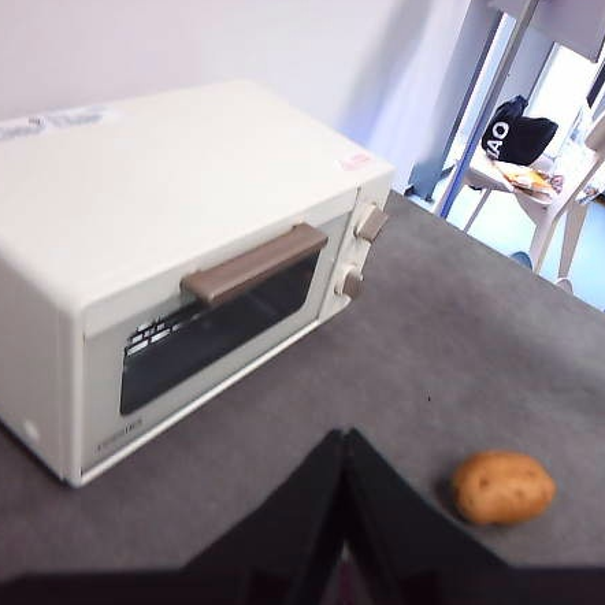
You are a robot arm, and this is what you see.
Would a 0.11 meters advance of the TCP along its approach vector fall short of the oven?
Answer:
Yes.
Which way, and how far, should the hand shift sideways to be centered on the oven, in m? Tell me briefly.
Answer:
Maybe 0.136 meters to the left.
